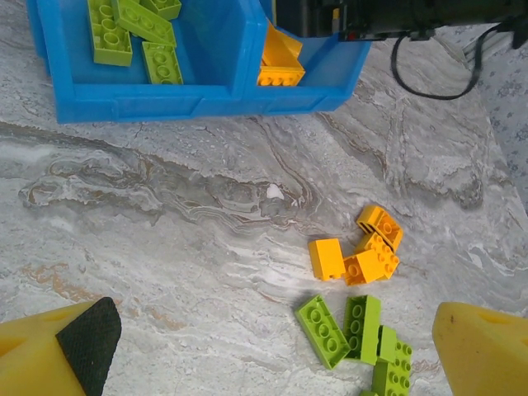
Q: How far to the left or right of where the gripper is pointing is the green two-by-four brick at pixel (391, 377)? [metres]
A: 0.121 m to the right
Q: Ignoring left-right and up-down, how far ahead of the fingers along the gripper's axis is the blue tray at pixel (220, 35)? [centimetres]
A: 26.8 cm
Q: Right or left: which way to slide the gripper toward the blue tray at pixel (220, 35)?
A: left
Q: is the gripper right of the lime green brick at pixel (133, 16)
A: yes
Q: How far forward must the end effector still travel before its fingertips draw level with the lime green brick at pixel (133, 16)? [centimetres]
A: 28.6 cm
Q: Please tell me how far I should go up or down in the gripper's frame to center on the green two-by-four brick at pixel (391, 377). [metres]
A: 0.230 m down
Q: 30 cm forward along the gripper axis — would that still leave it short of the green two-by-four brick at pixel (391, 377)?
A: no
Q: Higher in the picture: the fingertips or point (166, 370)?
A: the fingertips
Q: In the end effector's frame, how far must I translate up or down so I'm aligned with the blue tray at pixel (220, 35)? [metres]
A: 0.080 m up
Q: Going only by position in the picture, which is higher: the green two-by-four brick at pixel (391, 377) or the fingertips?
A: the fingertips
